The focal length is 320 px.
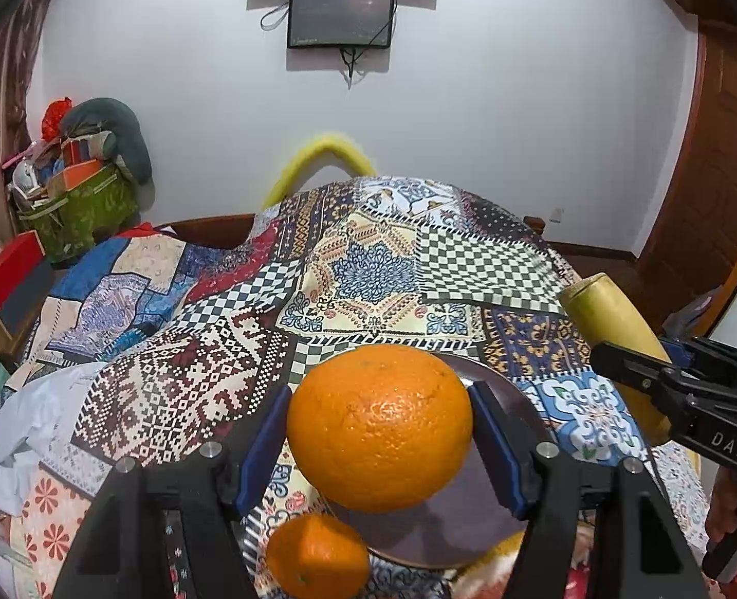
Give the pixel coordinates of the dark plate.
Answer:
(507, 401)

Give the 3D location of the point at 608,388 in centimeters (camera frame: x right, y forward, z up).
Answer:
(28.2, 28.3, -10.4)

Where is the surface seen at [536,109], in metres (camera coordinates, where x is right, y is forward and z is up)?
(0.776, 1.134, 0.901)

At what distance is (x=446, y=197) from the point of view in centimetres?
58.3

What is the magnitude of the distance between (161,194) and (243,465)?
5.464 feet

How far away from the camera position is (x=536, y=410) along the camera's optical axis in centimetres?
24.2

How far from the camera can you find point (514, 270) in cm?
46.1

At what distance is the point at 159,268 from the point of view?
2.278ft

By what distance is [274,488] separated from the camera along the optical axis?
195 millimetres

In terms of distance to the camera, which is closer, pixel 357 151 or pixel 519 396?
pixel 519 396

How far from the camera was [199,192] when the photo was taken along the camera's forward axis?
4.267ft

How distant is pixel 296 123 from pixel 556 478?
1.40 m

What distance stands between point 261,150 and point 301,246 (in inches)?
38.70

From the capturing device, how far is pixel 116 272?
64.0cm

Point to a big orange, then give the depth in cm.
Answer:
(380, 426), 8.6 cm

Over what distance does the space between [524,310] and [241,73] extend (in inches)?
52.66

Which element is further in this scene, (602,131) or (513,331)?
(602,131)

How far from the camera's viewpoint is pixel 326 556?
0.420 feet

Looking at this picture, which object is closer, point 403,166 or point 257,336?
point 257,336
